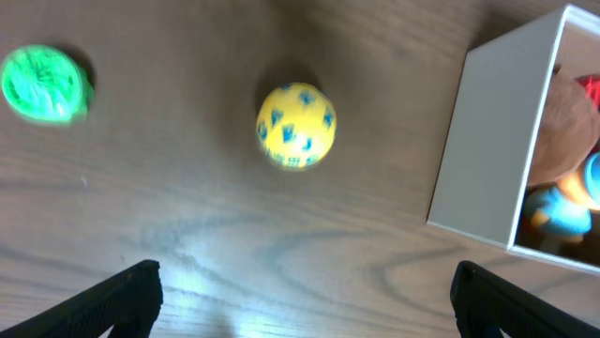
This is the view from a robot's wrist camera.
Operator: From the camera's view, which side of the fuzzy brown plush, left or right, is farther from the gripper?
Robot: right
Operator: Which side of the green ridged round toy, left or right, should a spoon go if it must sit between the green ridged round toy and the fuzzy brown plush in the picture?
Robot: right
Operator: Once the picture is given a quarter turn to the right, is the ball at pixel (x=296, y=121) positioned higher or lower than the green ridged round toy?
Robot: lower
